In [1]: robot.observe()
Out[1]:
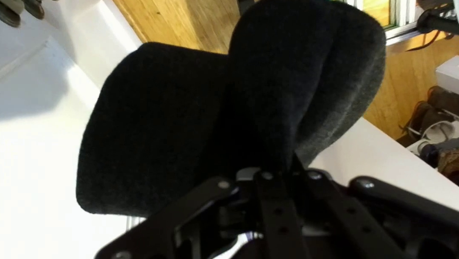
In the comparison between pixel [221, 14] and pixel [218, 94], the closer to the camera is pixel [218, 94].
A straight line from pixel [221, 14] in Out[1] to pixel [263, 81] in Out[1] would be 143.8 cm long.
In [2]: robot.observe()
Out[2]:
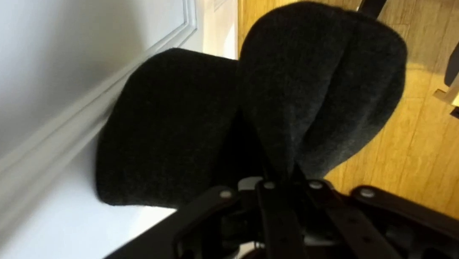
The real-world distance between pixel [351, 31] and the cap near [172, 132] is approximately 11.8 cm.
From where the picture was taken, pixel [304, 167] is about 16.7 cm away.
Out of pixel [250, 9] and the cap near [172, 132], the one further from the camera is pixel [250, 9].
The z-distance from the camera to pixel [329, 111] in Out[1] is 14.6 cm.
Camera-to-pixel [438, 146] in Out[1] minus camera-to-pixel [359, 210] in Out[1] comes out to 160.4 cm.
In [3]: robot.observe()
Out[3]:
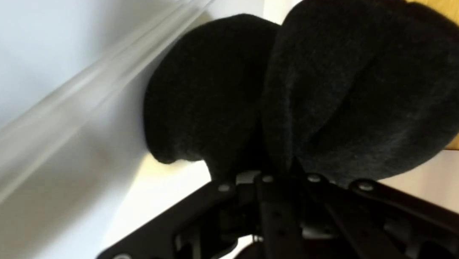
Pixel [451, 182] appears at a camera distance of 127.5 cm.
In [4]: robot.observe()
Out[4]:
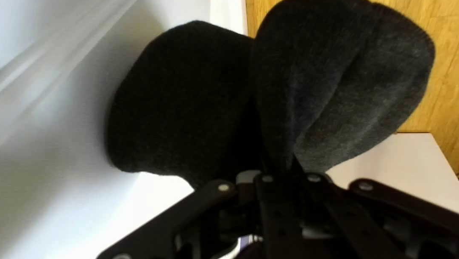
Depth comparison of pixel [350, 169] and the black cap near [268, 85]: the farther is pixel [350, 169].
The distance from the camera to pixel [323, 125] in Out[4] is 15.8 cm.
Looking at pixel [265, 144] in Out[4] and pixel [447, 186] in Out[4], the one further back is pixel [447, 186] in Out[4].
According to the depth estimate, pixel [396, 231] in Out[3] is 11.0 cm from the camera.
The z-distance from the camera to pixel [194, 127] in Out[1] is 15.2 cm.
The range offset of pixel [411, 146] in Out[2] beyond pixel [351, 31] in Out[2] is 133.7 cm.
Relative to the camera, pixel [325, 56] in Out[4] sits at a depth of 13.9 cm.
